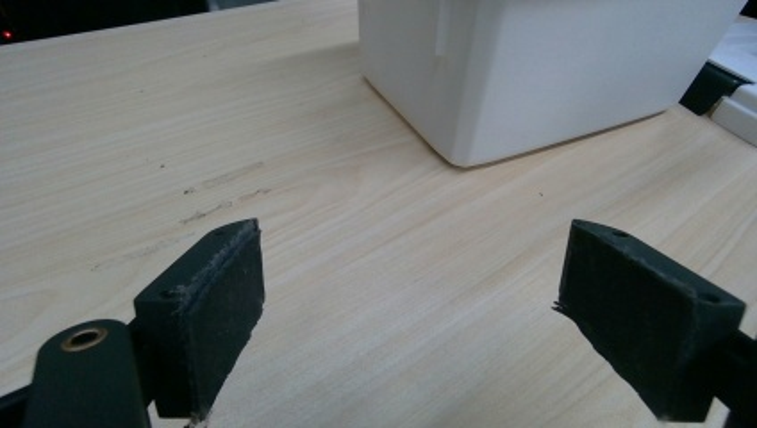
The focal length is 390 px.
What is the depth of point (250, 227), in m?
0.10
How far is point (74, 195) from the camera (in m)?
0.23
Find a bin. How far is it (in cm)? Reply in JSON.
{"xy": [552, 72], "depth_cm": 21.9}
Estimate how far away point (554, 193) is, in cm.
24.2
